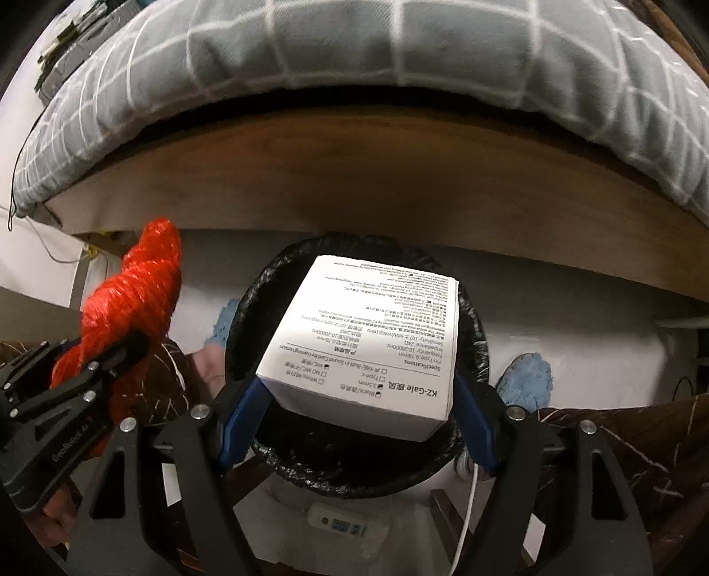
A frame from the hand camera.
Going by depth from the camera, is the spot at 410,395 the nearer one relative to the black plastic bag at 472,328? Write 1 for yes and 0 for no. 1
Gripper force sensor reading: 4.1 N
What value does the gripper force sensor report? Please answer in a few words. 4.1 N
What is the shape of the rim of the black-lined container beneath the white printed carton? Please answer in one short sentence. The rim of the container is round.
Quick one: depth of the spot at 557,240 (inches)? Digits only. 8.2
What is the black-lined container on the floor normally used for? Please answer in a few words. Collecting rubbish
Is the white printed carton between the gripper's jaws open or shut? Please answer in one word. Shut
